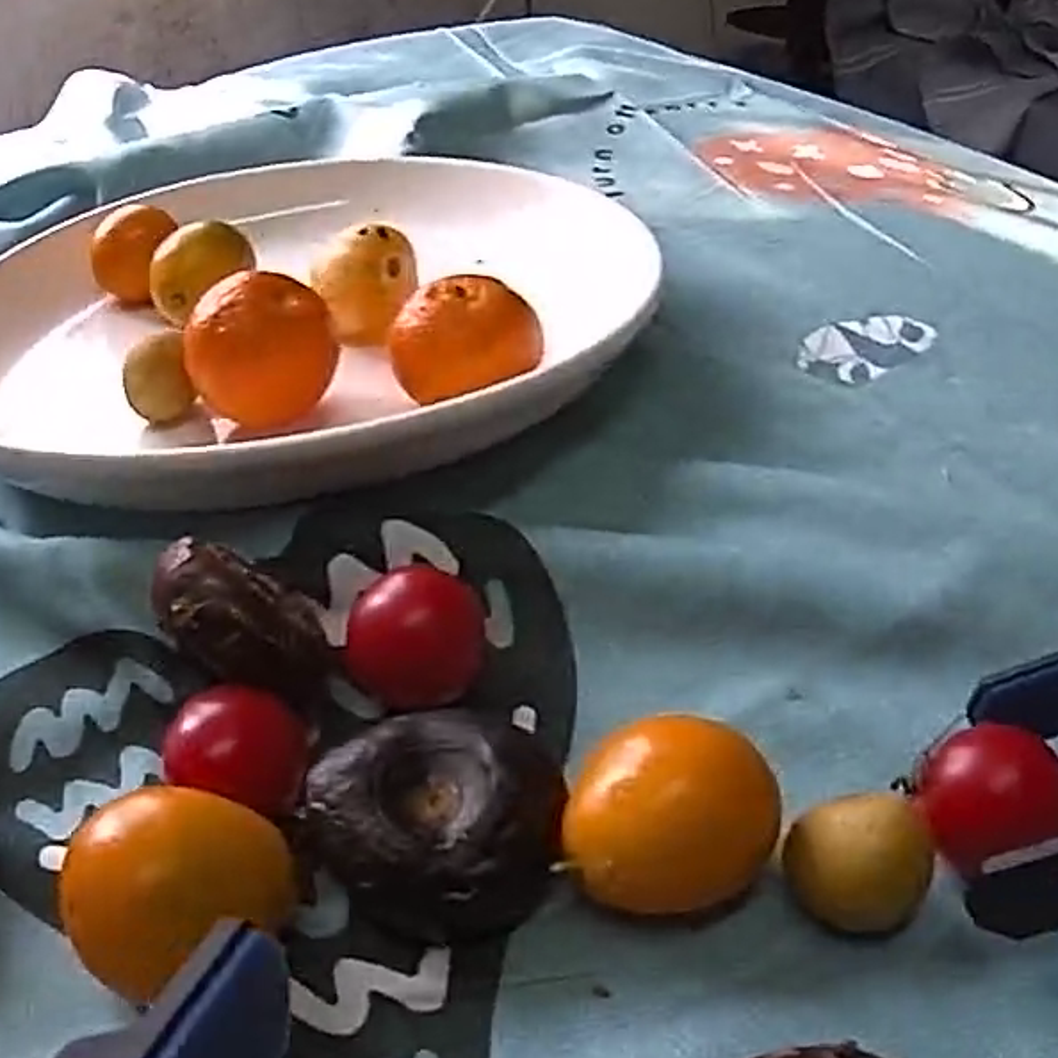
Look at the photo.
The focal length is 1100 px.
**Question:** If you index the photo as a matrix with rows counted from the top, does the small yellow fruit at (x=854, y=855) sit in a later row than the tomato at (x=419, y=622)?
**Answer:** yes

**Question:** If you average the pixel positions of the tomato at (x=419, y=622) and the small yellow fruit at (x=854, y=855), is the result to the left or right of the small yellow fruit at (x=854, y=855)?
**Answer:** left

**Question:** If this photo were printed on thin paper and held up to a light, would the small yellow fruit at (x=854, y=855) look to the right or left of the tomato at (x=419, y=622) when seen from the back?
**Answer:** left

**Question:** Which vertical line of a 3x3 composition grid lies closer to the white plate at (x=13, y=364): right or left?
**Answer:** left

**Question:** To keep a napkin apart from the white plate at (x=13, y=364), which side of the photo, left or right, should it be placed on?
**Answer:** right

